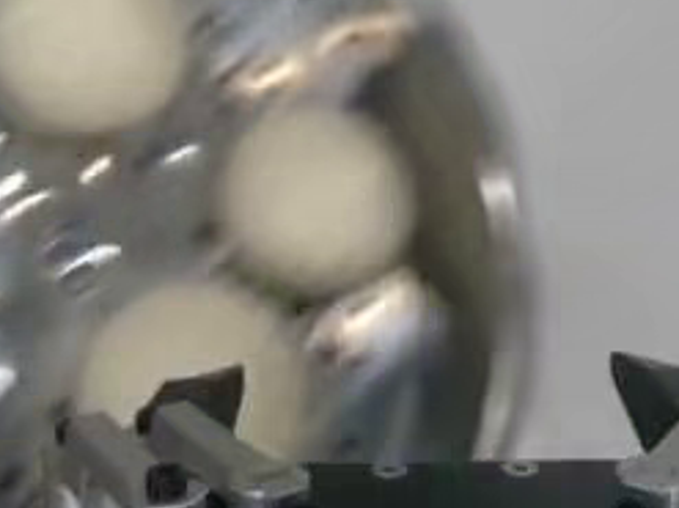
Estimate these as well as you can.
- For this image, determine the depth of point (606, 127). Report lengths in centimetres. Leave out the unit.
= 55.3
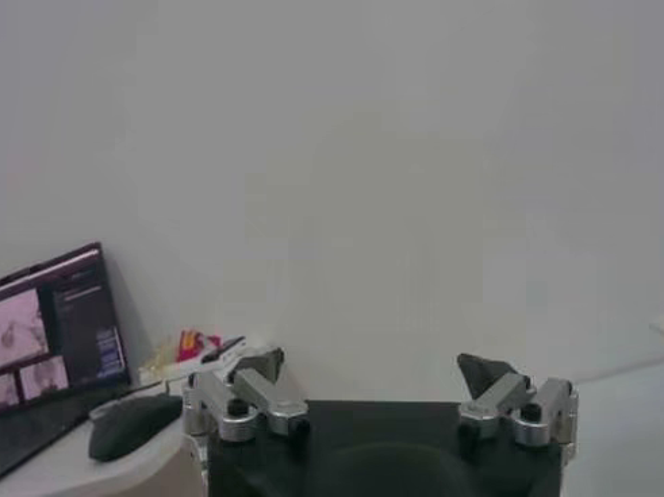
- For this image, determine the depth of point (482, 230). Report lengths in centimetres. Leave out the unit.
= 64.8
